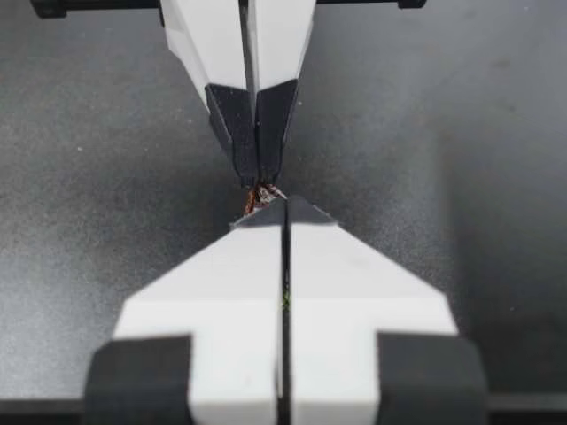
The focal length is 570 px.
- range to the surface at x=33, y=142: 15.8 in
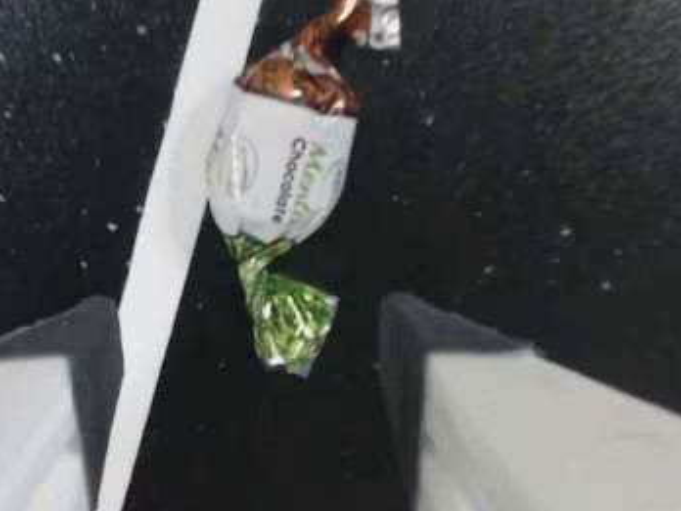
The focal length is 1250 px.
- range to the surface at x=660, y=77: 8.3 in
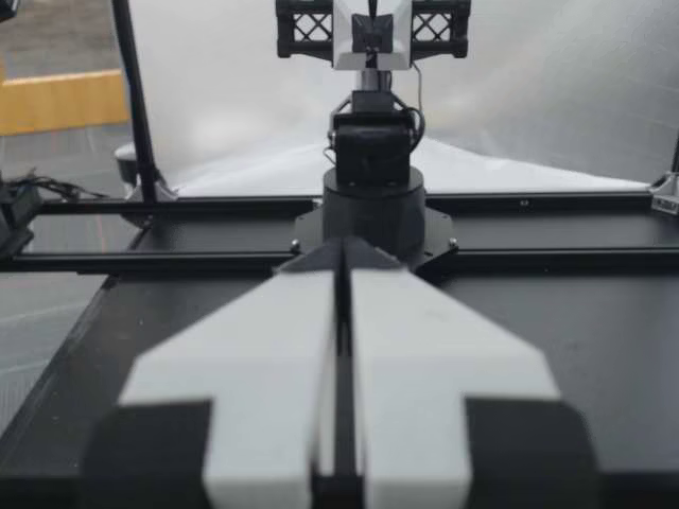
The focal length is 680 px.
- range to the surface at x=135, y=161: 42.5 in
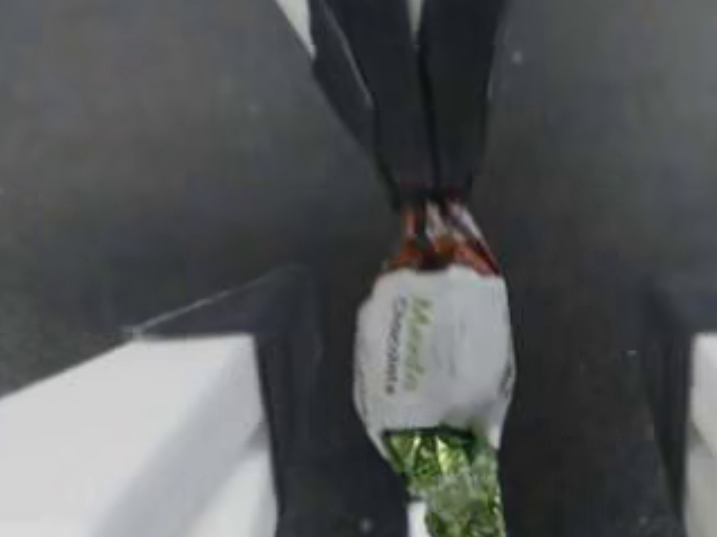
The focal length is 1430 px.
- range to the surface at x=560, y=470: 14.5 in
